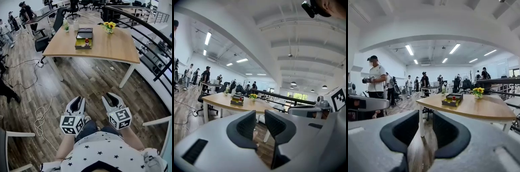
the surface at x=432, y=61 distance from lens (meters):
5.64
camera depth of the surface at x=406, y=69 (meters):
5.55
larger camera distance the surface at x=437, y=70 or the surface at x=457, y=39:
surface at x=437, y=70
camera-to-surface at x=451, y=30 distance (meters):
1.21
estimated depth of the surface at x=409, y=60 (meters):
5.33
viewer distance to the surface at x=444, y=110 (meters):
0.67
